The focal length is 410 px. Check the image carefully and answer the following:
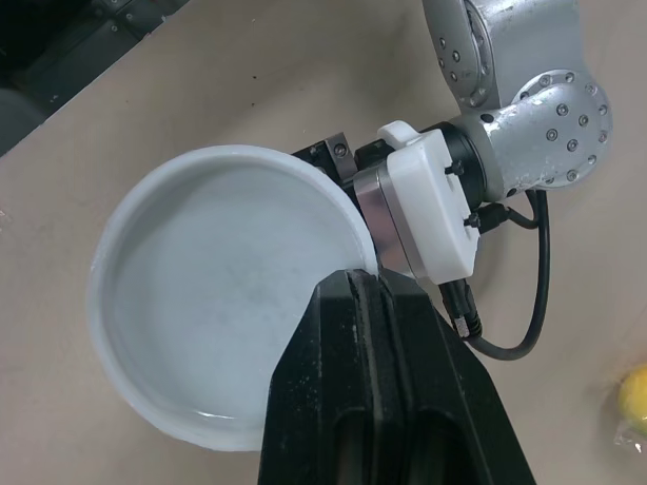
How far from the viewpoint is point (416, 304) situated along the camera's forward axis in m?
0.073

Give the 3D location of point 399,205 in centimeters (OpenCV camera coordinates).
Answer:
(2.8, -1.4, 15.0)

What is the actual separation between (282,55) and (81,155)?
0.121 meters

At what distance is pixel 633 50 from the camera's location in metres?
0.314

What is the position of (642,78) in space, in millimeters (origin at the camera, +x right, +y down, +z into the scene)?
(249, -128, 317)

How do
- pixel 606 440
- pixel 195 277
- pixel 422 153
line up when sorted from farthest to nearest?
pixel 606 440 → pixel 422 153 → pixel 195 277

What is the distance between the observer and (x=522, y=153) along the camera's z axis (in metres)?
0.183

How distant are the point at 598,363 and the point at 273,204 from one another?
12.57 inches

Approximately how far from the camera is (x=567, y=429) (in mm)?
303

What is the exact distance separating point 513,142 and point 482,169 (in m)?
0.017

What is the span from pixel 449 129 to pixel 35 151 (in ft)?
0.658

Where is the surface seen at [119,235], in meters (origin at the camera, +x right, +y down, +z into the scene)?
(-0.047, -0.002, 0.096)

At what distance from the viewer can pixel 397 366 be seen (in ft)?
0.206

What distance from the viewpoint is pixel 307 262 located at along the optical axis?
0.107m

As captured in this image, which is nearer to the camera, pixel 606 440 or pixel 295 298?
pixel 295 298

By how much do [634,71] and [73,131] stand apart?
390mm

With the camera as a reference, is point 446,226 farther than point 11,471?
No

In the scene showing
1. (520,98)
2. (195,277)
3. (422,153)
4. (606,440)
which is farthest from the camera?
(606,440)

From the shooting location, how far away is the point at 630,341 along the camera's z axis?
31.9 cm

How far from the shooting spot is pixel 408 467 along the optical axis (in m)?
0.060

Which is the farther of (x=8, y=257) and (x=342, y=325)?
(x=8, y=257)

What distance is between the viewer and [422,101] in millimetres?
261
